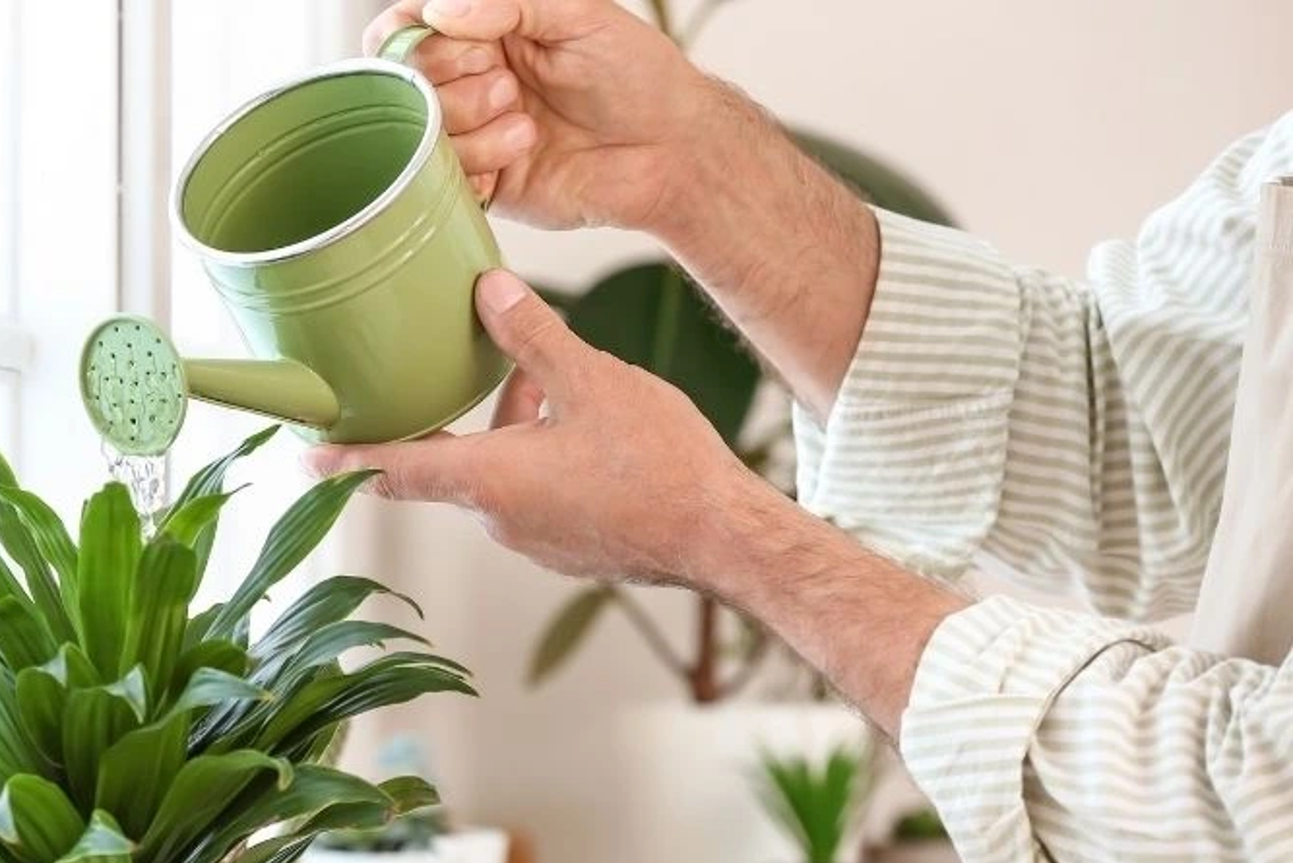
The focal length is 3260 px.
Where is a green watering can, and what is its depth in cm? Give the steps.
Position in the image: (320, 270)
Edge pixels: (157, 452), (437, 99)
Size in the image = √((437 − 157)² + (452 − 99)²) = 451 px
Actual size ≈ 15.6 cm
Depth = focal length × actual size / size in the image = 3260 × 15.6 / 451 = 112.8 cm
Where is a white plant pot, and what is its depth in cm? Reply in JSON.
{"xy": [712, 823], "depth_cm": 234.9}
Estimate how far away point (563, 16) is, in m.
1.362
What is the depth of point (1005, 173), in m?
2.632
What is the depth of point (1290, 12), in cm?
259.5
